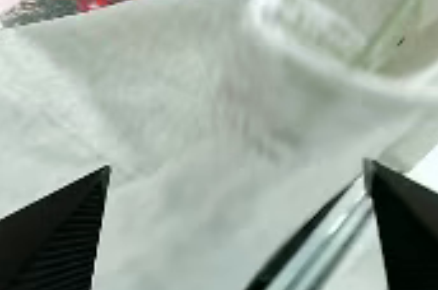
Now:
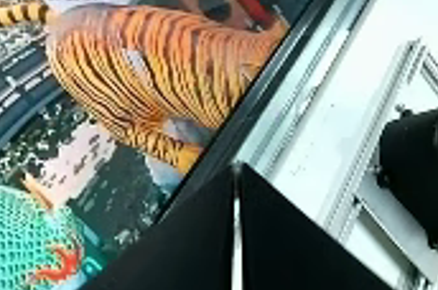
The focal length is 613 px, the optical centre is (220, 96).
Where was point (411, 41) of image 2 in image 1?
out of view
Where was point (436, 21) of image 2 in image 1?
out of view
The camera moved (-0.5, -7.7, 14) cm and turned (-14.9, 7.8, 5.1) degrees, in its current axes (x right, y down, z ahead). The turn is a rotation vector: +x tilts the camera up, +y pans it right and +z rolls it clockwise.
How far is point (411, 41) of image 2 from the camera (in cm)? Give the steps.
Same point in image 1: out of view, so can't triangulate
Estimated depth ≈ 72.5 cm
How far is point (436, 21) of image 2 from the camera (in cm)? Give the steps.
Same point in image 1: out of view, so can't triangulate
Estimated depth ≈ 79.9 cm
